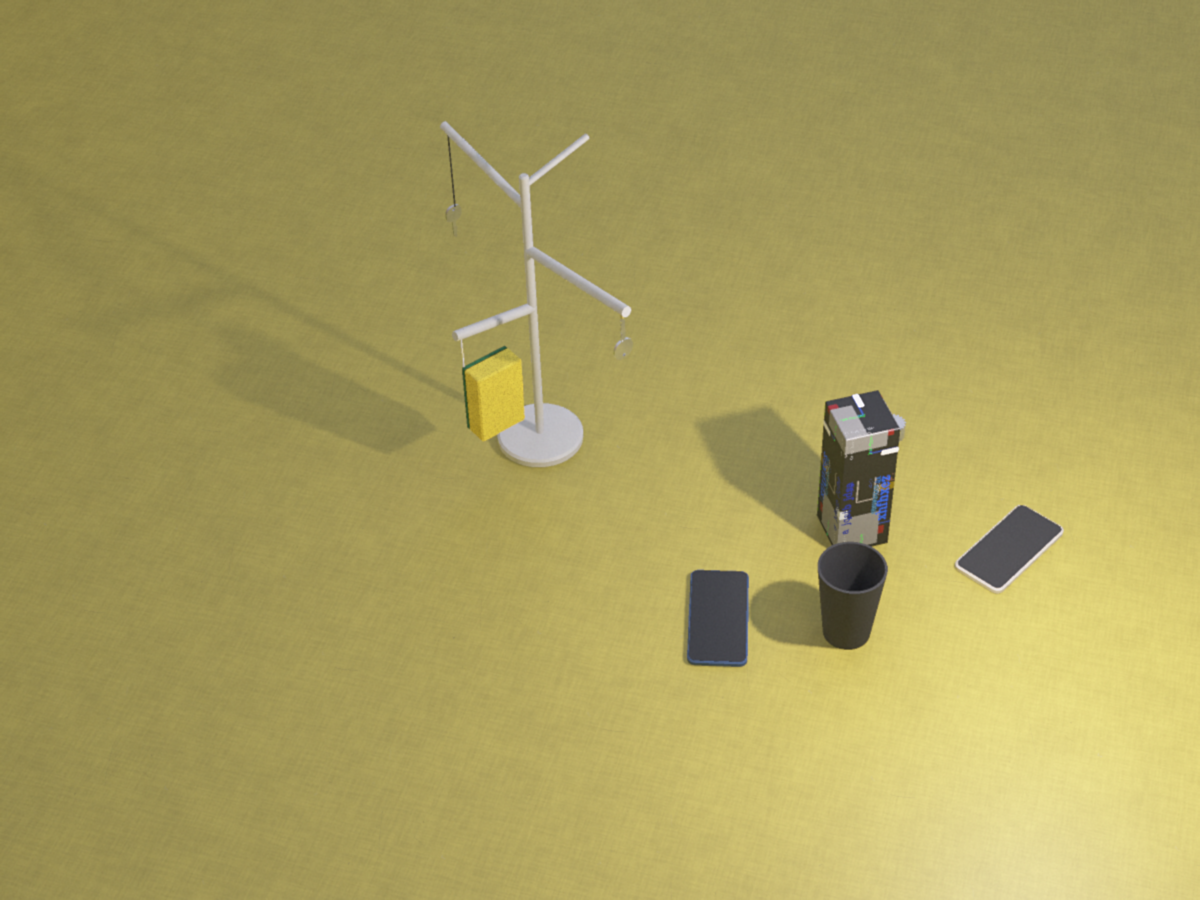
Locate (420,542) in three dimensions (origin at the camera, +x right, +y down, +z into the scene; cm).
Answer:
(-22.2, 11.5, 245.2)

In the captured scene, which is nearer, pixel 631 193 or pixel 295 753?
pixel 295 753

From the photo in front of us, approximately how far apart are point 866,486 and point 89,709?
94.2cm

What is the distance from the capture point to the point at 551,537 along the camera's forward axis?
245.2 cm

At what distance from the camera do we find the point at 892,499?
2376 mm

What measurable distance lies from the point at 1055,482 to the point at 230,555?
1.04 meters

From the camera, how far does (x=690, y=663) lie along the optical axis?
2.30m

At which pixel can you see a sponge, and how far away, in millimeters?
(493, 393), 2409 millimeters

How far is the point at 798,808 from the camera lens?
2.15 metres

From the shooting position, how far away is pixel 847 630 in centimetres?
228.0

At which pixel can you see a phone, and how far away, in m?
(718, 618), 2.340 m

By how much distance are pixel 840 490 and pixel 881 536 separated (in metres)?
0.11

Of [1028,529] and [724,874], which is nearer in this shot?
[724,874]

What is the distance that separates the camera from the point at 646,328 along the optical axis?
2731mm

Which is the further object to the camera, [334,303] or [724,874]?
[334,303]

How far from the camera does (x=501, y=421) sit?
8.033ft

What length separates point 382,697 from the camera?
2.28 meters

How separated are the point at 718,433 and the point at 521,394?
0.946 feet

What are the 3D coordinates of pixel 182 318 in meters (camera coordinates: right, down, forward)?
(-0.585, -0.184, 2.772)
